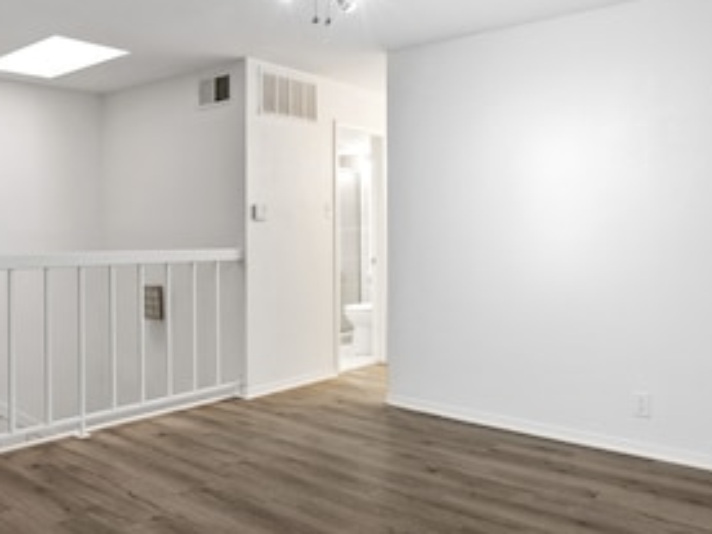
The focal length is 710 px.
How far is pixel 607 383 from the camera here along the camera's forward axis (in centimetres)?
411

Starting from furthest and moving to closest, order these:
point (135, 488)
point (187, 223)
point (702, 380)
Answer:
1. point (187, 223)
2. point (702, 380)
3. point (135, 488)

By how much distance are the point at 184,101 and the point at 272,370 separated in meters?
2.20

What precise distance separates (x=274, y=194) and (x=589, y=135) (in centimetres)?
221

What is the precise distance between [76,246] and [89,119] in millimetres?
1140

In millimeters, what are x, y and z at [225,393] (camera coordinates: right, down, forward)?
(-950, 890, 4987)

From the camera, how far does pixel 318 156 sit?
565 cm

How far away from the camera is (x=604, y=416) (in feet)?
13.5

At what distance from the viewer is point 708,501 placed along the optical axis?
11.1ft

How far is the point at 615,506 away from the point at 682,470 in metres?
0.72

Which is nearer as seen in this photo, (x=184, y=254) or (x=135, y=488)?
(x=135, y=488)

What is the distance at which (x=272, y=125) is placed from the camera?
519cm

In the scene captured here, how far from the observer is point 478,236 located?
14.8ft

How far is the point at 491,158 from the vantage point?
4440mm

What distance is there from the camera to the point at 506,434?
171 inches

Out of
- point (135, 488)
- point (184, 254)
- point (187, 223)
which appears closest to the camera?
point (135, 488)

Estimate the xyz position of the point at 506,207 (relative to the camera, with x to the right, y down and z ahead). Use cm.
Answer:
(86, -36, 439)

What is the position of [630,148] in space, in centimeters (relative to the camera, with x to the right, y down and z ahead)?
(141, -64, 399)

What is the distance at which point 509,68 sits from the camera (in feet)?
14.3

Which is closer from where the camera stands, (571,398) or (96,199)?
(571,398)

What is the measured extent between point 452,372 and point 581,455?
0.95 m

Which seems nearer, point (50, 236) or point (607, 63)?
point (607, 63)

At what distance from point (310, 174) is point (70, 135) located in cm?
221
